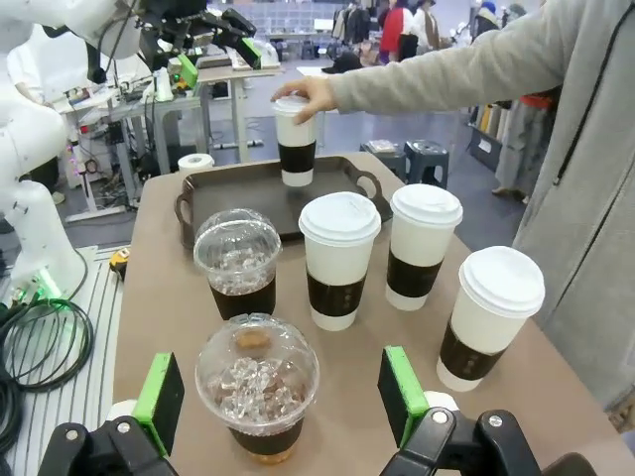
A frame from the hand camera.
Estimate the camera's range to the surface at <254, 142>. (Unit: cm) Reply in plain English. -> The camera is separated from the surface at <254, 142> by 341.0 centimetres.
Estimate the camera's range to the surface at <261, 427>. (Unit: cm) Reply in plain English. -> The camera is separated from the surface at <261, 427> by 21.7 centimetres.
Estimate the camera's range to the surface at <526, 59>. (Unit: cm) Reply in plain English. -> The camera is separated from the surface at <526, 59> by 43.4 centimetres.
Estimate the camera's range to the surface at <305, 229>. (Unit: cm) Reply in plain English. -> The camera is separated from the surface at <305, 229> by 38.3 centimetres.
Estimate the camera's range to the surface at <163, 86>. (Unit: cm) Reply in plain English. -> The camera is separated from the surface at <163, 86> by 196.7 centimetres.
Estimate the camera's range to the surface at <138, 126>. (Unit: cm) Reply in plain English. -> The camera is separated from the surface at <138, 126> by 218.3 centimetres.
